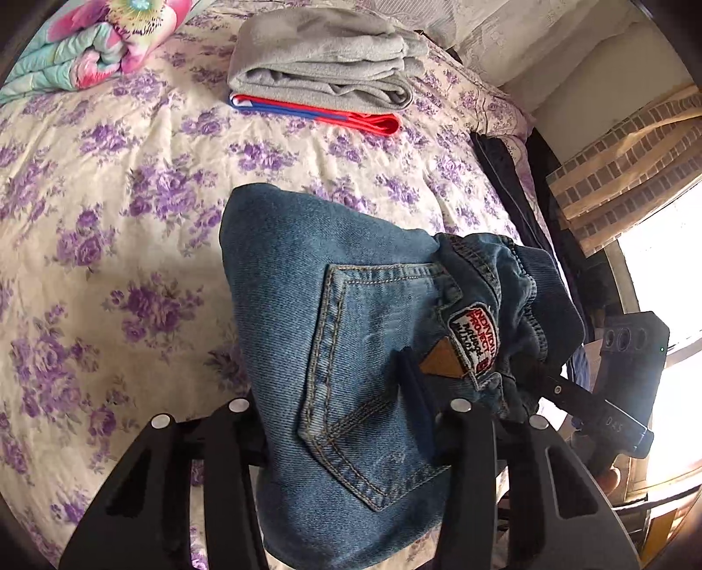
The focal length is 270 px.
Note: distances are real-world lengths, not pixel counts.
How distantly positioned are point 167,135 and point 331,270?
0.728ft

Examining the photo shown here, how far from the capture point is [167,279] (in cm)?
14.9

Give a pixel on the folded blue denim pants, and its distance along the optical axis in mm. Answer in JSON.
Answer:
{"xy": [351, 351], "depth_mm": 92}

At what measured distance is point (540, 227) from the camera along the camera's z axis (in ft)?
1.88

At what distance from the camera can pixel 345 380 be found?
0.09 m

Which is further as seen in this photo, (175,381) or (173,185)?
(173,185)

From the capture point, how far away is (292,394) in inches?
3.01

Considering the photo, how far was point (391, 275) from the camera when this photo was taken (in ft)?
0.37

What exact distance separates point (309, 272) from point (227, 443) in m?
0.06

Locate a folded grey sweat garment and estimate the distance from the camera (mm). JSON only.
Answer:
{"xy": [320, 57], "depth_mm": 202}

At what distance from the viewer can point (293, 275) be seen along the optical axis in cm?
8.4

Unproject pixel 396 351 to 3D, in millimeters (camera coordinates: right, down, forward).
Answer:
(20, 26, 108)

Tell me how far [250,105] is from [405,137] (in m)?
0.24

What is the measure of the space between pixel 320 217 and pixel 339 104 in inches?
9.92

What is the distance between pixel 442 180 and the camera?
15.27 inches

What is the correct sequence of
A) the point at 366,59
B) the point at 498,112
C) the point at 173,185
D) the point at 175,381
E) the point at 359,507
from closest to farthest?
the point at 359,507 < the point at 175,381 < the point at 173,185 < the point at 366,59 < the point at 498,112

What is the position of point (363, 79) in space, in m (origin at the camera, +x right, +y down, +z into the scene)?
(0.017, -0.242, 0.244)

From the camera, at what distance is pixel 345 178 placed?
0.26 metres

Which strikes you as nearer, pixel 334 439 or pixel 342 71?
pixel 334 439
